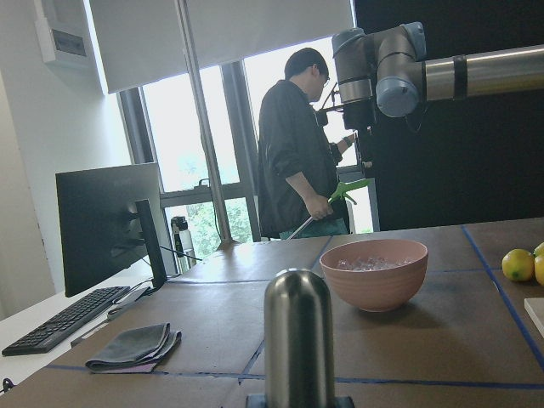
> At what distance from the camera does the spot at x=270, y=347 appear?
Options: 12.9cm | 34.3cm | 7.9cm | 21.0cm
12.9cm
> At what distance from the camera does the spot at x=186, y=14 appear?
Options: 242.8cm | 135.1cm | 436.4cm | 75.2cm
135.1cm
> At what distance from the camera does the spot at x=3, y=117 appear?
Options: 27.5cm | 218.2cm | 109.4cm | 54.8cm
218.2cm
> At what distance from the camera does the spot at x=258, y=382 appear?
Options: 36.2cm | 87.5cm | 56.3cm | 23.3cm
56.3cm
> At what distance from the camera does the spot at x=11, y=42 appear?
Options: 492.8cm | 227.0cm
227.0cm
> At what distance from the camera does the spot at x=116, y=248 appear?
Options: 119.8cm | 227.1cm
119.8cm
